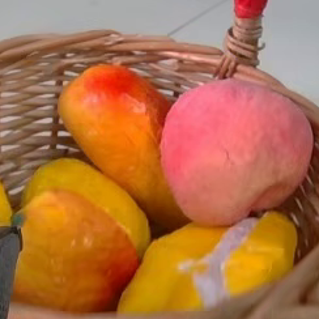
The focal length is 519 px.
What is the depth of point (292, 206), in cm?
22.7
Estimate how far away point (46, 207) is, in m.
0.204
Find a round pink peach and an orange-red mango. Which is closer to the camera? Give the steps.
Round pink peach: pixel (237, 151), depth ≈ 20.3 cm
Orange-red mango: pixel (117, 128), depth ≈ 24.7 cm
Comparison: 20.3 < 24.7
Closer to the camera: round pink peach
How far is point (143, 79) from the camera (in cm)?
26.2
